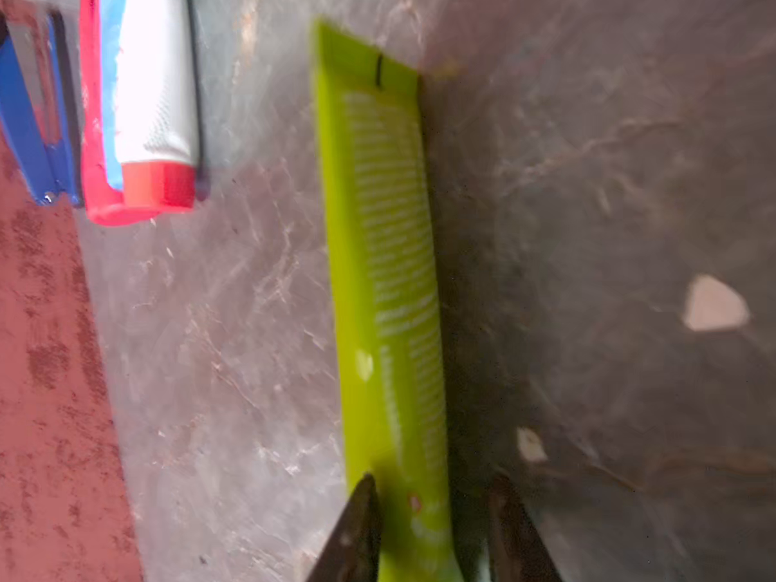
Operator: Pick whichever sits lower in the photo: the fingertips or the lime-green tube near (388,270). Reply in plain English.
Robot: In the photo, the fingertips appear lower than the lime-green tube near (388,270).
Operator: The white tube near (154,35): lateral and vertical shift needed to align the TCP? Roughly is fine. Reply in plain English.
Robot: The move is 12 cm left and 8 cm up.
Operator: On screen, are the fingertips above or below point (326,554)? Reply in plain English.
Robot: In the picture, the fingertips are above point (326,554).
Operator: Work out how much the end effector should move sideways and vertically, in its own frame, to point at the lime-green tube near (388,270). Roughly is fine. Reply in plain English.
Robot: The sideways and vertical offset from the gripper's axis to the lime-green tube near (388,270) is 1 cm left and 5 cm up.
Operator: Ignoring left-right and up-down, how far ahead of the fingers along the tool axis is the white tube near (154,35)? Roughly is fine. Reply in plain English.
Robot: 13 cm from the fingertips.
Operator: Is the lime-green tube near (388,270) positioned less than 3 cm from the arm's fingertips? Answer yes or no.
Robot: No.
